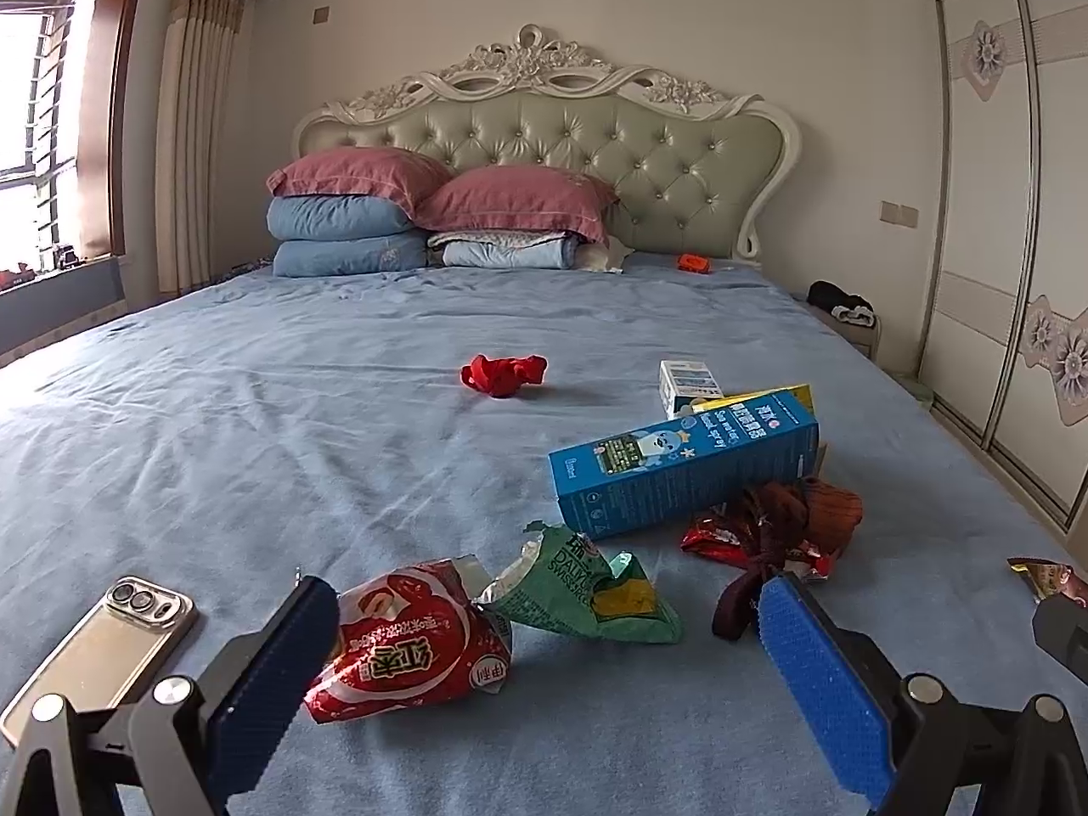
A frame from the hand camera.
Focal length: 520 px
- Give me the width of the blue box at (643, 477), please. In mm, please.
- 61 mm
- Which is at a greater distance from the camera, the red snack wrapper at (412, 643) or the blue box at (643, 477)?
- the blue box
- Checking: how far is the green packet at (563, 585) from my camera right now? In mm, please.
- 234 mm
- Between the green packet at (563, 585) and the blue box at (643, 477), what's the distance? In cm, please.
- 10.4 cm
